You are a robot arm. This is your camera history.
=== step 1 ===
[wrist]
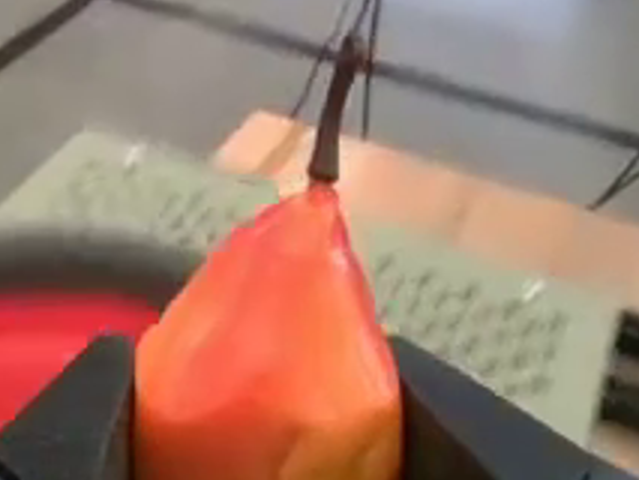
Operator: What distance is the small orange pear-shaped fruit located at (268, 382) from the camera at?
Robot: about 9 centimeters
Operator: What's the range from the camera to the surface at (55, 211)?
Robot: about 38 centimeters
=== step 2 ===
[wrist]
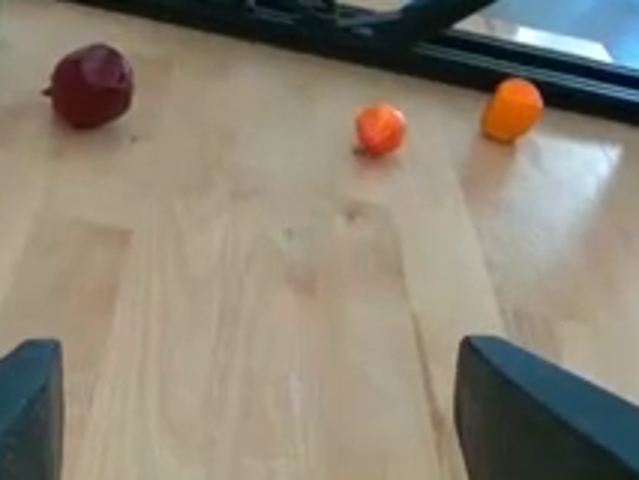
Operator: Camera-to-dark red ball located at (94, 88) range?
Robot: about 52 centimeters
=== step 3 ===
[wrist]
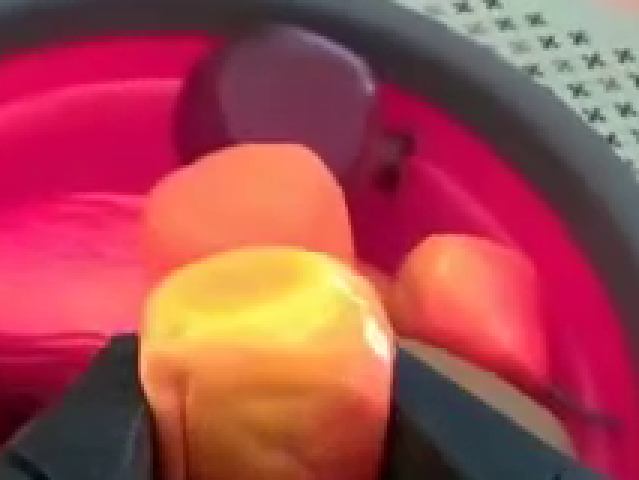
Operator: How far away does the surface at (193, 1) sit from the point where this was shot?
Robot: about 23 centimeters
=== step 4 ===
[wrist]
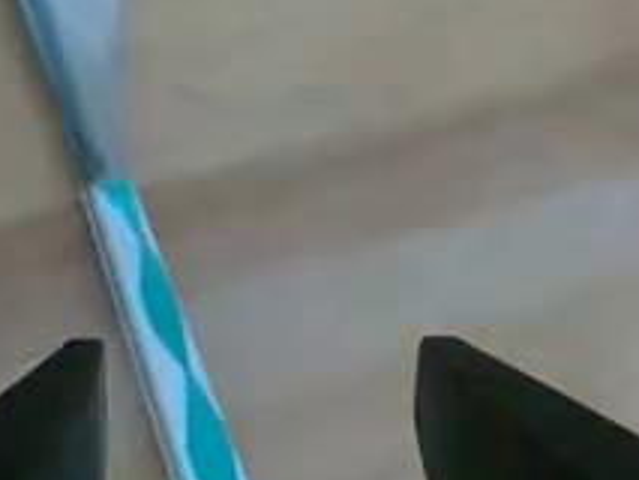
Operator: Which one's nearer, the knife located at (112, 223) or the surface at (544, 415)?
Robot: the surface at (544, 415)
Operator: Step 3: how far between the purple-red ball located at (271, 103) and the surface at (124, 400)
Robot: about 12 centimeters
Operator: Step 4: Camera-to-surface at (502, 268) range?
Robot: about 20 centimeters
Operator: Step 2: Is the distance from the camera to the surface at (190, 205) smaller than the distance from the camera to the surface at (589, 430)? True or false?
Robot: false
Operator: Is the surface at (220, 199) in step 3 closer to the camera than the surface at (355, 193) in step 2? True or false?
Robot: true
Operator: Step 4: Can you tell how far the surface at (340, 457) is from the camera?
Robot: about 20 centimeters
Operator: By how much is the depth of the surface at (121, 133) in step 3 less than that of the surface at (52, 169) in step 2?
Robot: 26 centimeters
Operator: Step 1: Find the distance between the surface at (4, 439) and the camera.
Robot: about 8 centimeters
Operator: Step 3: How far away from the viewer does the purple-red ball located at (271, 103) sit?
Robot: about 20 centimeters
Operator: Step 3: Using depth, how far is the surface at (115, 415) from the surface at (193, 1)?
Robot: about 16 centimeters
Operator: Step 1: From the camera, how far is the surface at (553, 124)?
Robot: about 239 centimeters
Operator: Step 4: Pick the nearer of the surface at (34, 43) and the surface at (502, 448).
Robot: the surface at (502, 448)
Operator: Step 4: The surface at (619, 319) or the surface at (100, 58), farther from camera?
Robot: the surface at (619, 319)
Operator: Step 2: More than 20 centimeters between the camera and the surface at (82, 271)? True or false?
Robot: true
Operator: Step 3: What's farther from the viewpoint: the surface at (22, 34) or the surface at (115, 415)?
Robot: the surface at (22, 34)
